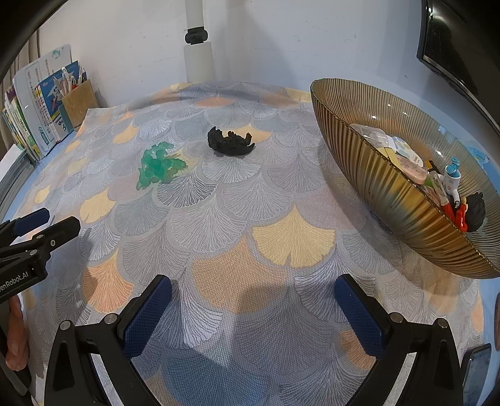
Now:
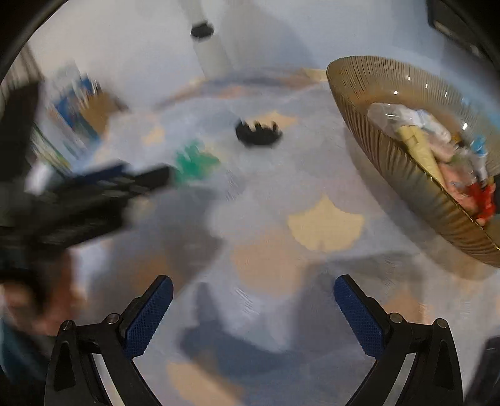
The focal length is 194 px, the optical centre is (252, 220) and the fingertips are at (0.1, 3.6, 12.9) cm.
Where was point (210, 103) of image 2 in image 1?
[187, 108]
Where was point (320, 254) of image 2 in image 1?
[286, 268]
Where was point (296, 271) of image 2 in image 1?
[260, 285]
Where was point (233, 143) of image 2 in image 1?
[204, 150]
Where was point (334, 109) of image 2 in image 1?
[310, 128]
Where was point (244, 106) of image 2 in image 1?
[220, 115]
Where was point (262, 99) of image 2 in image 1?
[239, 111]
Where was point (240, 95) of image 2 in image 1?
[218, 104]
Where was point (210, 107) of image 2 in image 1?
[186, 112]
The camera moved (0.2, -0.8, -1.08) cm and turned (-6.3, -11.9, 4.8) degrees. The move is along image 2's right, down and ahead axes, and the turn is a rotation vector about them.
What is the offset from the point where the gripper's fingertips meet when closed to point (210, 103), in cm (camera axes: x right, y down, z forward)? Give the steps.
In image 1: (187, 108)
Lens distortion: too large to triangulate
Depth by eye ≈ 23.1 cm
Right of the camera ≈ -5.8 cm
Down from the camera ≈ -16.4 cm
From the fingertips = (right, down, depth) - fingertips = (-5.8, -16.4, 23.1) - (0.1, 3.6, 12.9) = (-5.9, -20.0, 10.2) cm
If I closed now, would that point be between the fingertips? no
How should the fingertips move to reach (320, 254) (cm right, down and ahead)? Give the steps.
In image 1: (286, 268)
Lens distortion: too large to triangulate
Depth by eye ≈ 12.0 cm
Right of the camera ≈ 4.4 cm
Down from the camera ≈ 2.2 cm
From the fingertips = (right, down, depth) - fingertips = (4.4, 2.2, 12.0) - (0.1, 3.6, 12.9) = (4.3, -1.4, -0.9) cm
If I closed now, would that point be between the fingertips? maybe
